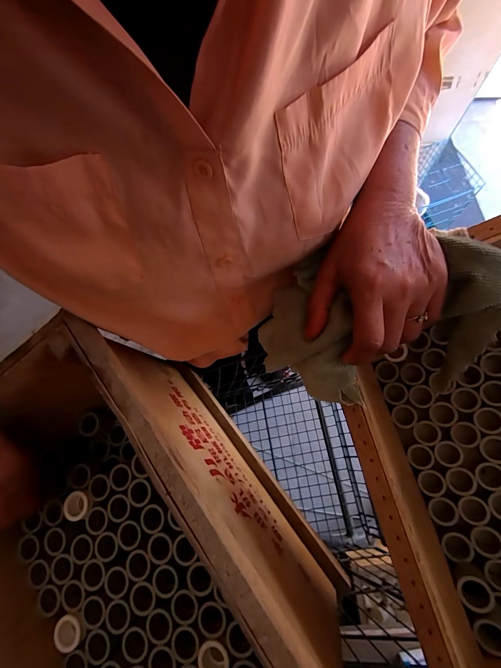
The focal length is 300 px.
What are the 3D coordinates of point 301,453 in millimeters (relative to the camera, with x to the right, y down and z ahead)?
(137, 320, 800)

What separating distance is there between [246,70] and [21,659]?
0.562 m

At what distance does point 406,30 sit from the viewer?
0.188 meters

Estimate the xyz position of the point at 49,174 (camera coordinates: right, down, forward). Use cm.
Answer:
(-10.3, -8.2, 15.3)

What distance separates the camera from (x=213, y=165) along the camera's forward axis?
0.540ft

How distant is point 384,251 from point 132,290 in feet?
0.636

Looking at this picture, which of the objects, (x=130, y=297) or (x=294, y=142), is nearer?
(x=294, y=142)

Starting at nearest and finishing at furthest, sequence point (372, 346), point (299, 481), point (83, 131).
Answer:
1. point (83, 131)
2. point (372, 346)
3. point (299, 481)

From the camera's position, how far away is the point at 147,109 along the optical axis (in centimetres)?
14.2

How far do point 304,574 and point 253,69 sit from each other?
42.5 centimetres

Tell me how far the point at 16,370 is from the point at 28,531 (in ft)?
0.839

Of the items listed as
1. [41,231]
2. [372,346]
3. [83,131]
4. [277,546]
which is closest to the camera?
[83,131]

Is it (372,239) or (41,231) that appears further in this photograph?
(372,239)

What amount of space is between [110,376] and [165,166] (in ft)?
0.570

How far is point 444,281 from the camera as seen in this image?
0.728 feet

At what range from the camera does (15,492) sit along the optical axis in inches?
12.34

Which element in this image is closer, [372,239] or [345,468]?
[372,239]

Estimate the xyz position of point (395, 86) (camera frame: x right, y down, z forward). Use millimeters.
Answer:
(100, -171, 206)

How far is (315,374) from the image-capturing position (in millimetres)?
266

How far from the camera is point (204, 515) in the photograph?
211 mm

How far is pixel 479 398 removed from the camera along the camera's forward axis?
37.8 centimetres

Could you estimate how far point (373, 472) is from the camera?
0.233m

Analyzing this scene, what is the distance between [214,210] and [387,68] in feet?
0.491
